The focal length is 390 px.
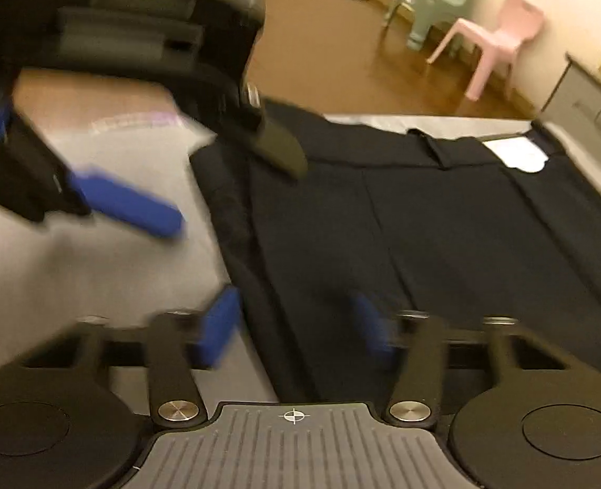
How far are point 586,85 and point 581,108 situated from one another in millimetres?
95

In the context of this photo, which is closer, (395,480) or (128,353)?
(395,480)

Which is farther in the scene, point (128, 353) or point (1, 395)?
point (128, 353)

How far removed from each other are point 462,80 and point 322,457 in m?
2.107

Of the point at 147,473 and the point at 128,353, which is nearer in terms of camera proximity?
the point at 147,473

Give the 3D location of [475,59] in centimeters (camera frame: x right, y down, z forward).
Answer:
(97.4, -101.5, 184.0)

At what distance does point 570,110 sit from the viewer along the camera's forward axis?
3.893ft

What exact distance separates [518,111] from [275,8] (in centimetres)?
143.8

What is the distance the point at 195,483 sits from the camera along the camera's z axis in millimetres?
48

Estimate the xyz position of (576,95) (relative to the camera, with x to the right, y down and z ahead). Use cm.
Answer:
(106.6, -55.4, 114.7)

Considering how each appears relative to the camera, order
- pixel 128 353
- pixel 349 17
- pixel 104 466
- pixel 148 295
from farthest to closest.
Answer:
pixel 349 17 > pixel 148 295 > pixel 128 353 > pixel 104 466

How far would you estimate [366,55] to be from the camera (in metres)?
1.715

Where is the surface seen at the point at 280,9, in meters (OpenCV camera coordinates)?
(-0.113, -1.320, 1.924)

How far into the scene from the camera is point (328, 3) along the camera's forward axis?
217.0cm

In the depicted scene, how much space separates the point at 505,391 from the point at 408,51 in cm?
216.4

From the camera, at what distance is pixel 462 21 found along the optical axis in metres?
1.586

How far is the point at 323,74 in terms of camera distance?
148.7cm

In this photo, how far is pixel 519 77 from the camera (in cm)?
165.7

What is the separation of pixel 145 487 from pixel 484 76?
6.382 feet

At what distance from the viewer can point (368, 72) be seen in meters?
1.581

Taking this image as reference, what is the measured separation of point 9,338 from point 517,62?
7.167ft

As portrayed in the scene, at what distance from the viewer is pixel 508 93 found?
1717mm

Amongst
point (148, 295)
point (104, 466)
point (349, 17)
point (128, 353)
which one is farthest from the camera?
point (349, 17)
